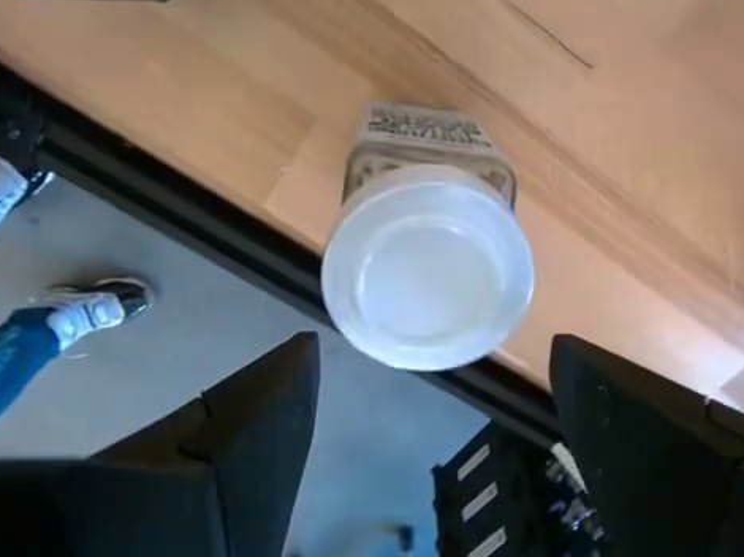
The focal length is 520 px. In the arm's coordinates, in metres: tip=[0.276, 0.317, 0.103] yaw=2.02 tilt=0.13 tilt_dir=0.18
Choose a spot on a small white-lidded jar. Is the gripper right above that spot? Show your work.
Small white-lidded jar: at (426, 288)
Spot straight below the gripper: (440, 343)
Error right in the picture ≈ -0.003 m
Error up in the picture ≈ 0.014 m
Picture right, in the arm's axes = (cos(yaw), sin(yaw)) = (cos(2.02), sin(2.02)) = (-0.434, 0.901)
Picture up, in the arm's axes = (-sin(yaw), cos(yaw)) = (-0.901, -0.434)
Move = error right · picture right + error up · picture up = -0.003 · (-0.434, 0.901) + 0.014 · (-0.901, -0.434) = (-0.011, -0.009) m
Goal = tip + move = (0.276, 0.317) + (-0.011, -0.009) = (0.265, 0.308) m
Length of the move = √((-0.011)² + (-0.009)²) = 0.014 m
Lined up (within 0.02 m)? 0.014 < 0.02, so yes
